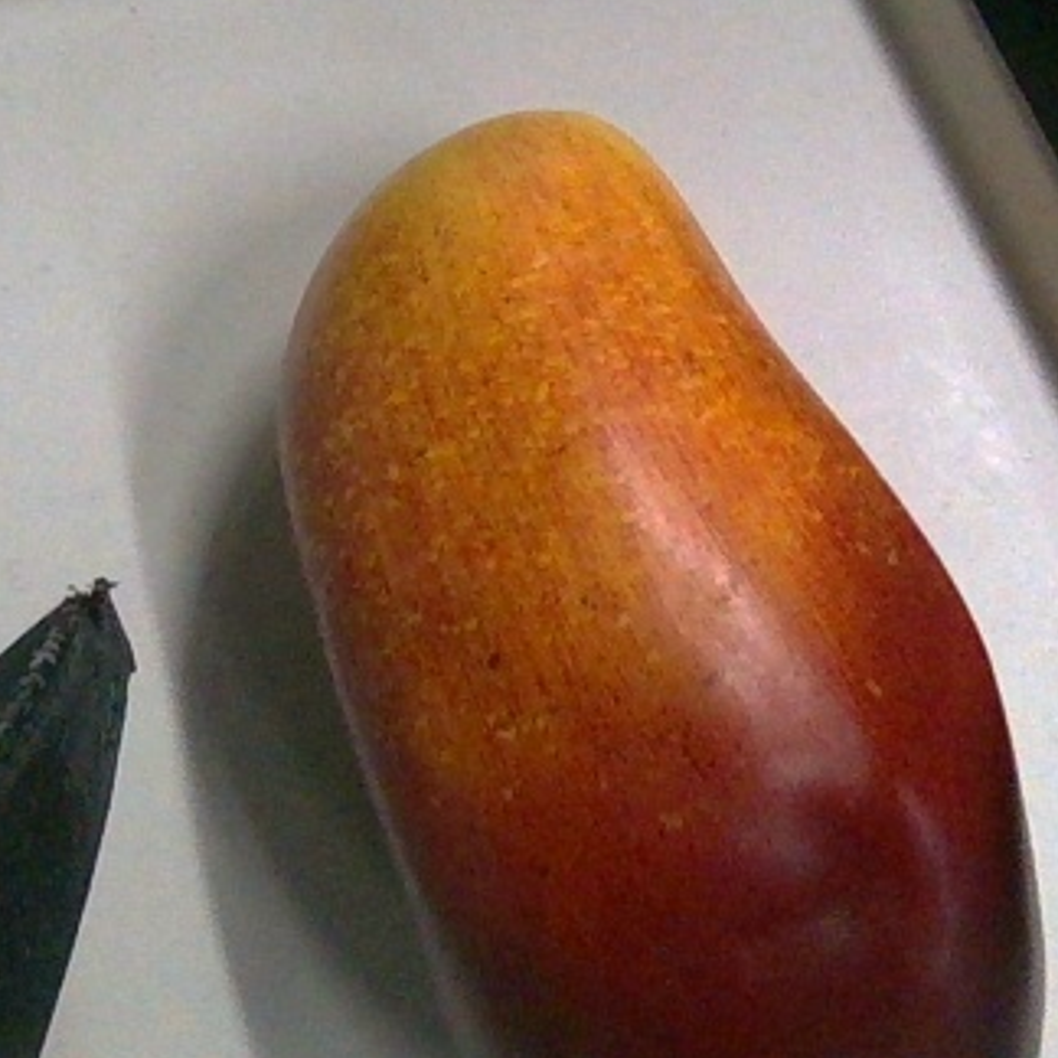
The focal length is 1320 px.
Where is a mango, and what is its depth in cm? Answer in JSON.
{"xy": [664, 680], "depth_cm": 10.1}
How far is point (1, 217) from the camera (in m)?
0.18
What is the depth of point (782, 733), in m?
0.10
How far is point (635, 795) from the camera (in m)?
0.10
